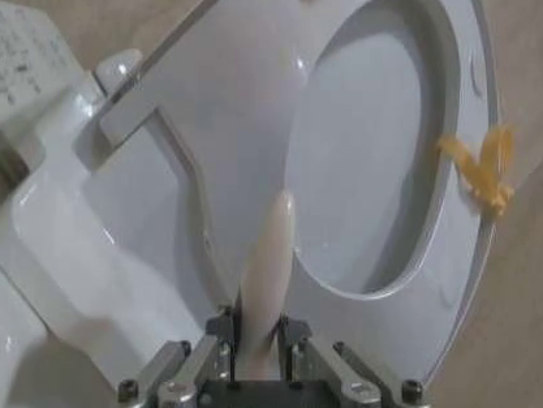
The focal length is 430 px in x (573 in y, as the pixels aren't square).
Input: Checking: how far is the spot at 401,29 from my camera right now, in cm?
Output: 45.6 cm
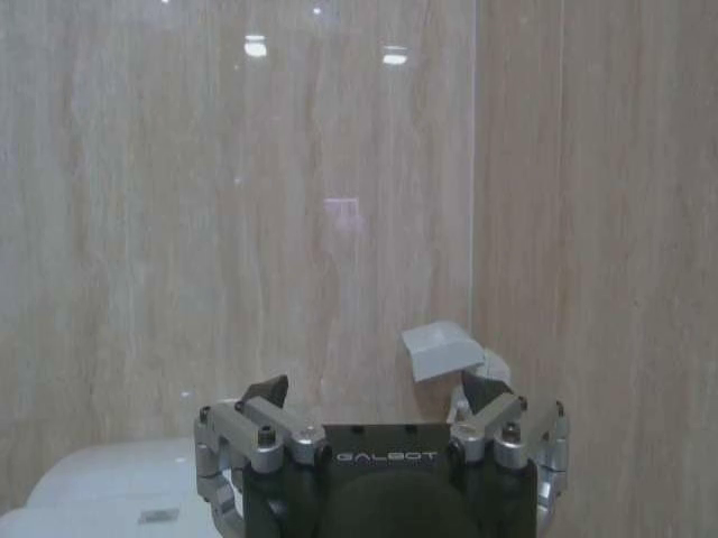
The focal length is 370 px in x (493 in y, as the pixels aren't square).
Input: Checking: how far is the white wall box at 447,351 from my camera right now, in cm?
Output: 50.1 cm
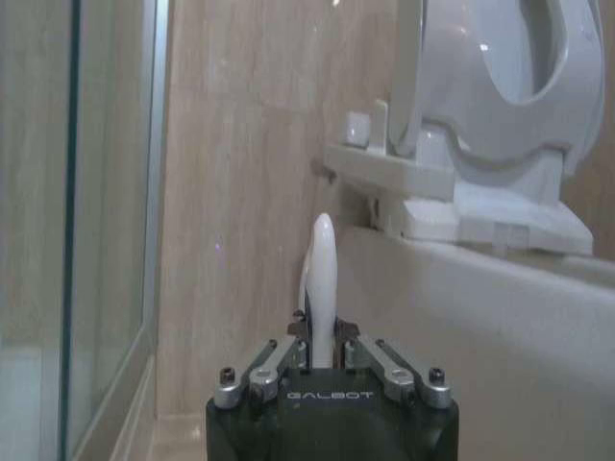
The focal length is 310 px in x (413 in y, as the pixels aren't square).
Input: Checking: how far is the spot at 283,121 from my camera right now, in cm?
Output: 69.9 cm
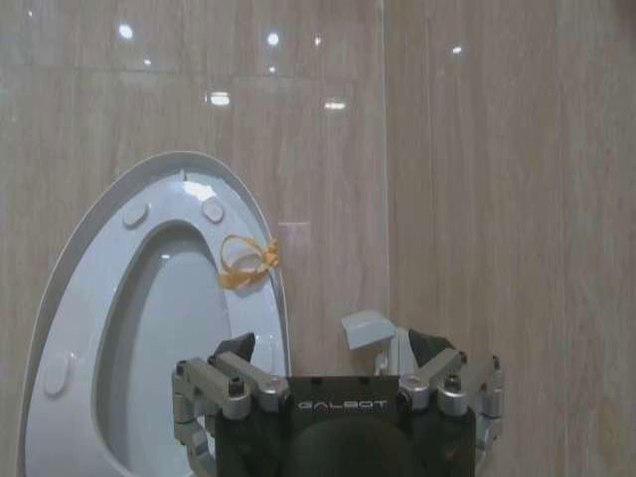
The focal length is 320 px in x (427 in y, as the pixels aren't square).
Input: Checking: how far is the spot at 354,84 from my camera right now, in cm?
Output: 84.9 cm
